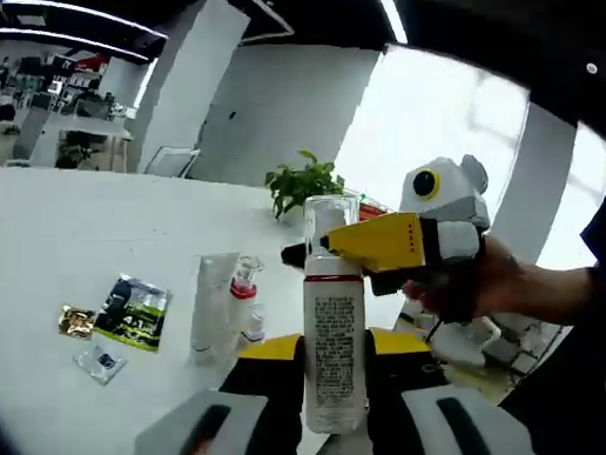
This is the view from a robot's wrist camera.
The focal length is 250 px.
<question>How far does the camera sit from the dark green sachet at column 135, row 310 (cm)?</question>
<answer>33.7 cm.</answer>
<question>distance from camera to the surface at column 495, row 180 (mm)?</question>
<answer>1867 mm.</answer>
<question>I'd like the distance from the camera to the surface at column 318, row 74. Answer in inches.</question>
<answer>106.5 in.</answer>
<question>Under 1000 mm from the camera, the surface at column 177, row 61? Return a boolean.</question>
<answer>False</answer>
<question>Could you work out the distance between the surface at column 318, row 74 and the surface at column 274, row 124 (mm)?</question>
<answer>866 mm.</answer>
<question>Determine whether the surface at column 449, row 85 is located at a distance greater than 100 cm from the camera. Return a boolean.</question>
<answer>True</answer>
